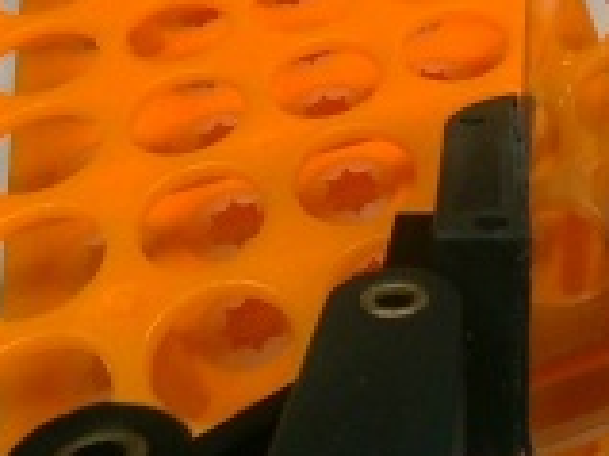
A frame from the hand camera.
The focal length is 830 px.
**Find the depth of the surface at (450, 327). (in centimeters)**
6.8

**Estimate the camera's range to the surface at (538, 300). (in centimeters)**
8.9

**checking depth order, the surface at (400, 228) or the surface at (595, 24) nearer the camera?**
surface at (595, 24)

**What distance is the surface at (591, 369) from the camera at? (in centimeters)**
9.0

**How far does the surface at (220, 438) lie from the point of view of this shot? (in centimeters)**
7.2

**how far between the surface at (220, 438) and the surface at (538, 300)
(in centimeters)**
3.7

